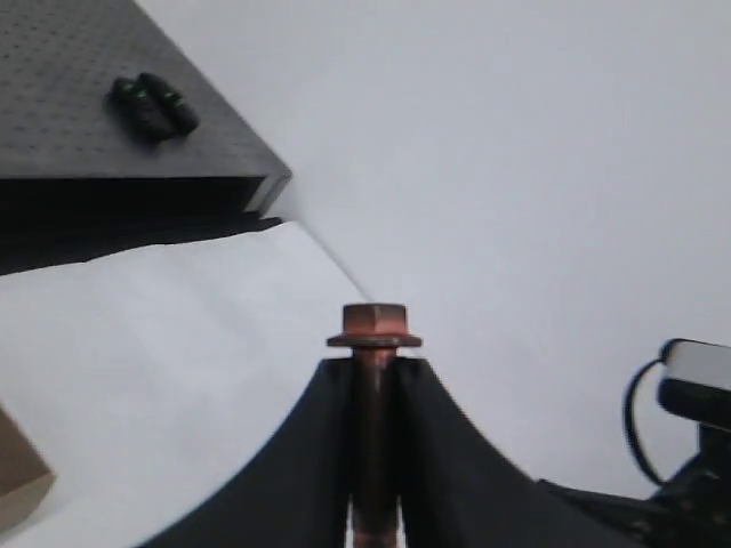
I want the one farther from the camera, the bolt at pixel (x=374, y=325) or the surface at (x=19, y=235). It's the surface at (x=19, y=235).
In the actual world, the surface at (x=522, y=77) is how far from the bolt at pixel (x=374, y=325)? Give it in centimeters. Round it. Just about 66 centimetres.
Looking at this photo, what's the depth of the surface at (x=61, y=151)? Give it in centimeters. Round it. About 56 centimetres.
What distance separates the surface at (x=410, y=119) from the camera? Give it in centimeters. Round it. Close to 77 centimetres.
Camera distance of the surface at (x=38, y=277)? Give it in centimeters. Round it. 51 centimetres, roughly.
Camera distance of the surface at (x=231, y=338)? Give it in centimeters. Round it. About 61 centimetres from the camera.
